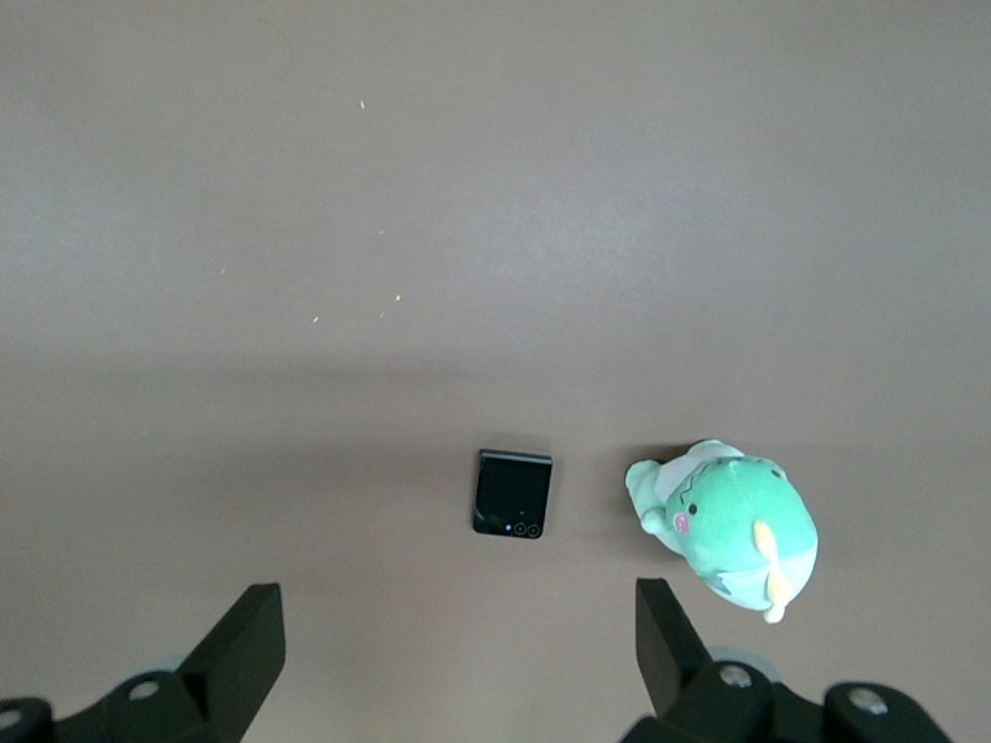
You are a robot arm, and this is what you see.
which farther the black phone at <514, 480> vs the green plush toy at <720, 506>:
The black phone.
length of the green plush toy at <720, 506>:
14.9 centimeters.
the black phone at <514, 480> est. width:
7.0 centimeters.
